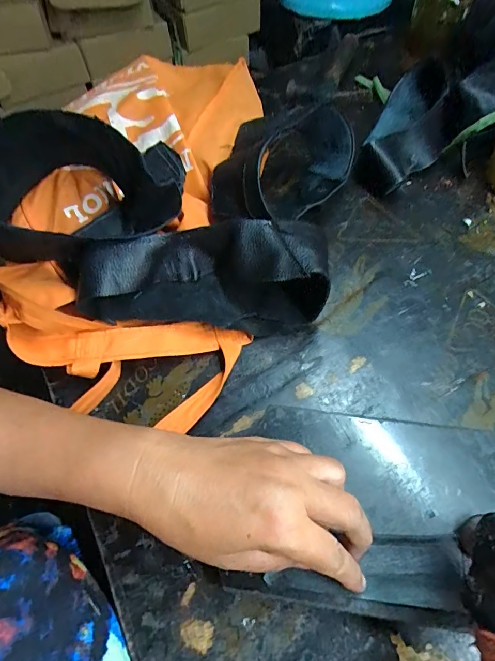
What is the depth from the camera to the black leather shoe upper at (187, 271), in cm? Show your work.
Edge pixels: (79, 270), (329, 281)
Physical size across the line of sight ≈ 24.0 cm
Size in pixels = sqrt((329 - 79)^2 + (281 - 270)^2) = 250 px
Focal length ≈ 380 px
Depth = focal length * physical size / size in pixels = 380 * 24.0 / 250 = 36.5 cm
